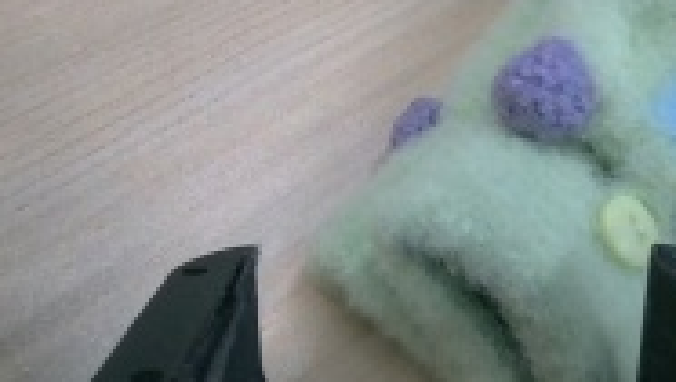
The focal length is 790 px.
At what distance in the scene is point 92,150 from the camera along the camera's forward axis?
14.1 cm

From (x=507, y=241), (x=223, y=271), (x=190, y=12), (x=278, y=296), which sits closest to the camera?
(x=223, y=271)

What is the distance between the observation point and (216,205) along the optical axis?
0.468ft

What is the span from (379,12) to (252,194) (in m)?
0.06

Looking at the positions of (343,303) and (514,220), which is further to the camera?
(343,303)

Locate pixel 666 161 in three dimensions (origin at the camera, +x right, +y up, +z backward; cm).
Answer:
(5.0, 0.4, -11.6)

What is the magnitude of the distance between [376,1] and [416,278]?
0.08 m

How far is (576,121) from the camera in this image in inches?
4.72

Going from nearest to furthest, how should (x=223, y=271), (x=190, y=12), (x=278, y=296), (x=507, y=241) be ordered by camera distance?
1. (x=223, y=271)
2. (x=507, y=241)
3. (x=278, y=296)
4. (x=190, y=12)

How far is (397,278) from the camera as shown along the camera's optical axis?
0.12 metres

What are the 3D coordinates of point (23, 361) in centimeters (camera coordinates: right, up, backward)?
(-4.7, -2.6, -12.0)

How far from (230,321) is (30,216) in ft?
0.20

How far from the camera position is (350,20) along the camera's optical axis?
17.4 cm

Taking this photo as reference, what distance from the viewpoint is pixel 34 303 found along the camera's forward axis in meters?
0.12

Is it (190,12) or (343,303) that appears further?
(190,12)

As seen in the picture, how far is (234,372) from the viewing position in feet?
0.28

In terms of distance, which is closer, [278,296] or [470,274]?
[470,274]

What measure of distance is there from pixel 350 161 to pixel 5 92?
0.205 ft

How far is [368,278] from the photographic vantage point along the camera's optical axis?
129 millimetres

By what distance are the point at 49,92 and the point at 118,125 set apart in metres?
0.01

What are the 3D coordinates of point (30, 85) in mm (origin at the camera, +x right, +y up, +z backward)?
(-54, 18, -144)

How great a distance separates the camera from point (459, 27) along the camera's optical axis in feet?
0.60

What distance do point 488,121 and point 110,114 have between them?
6.8 cm
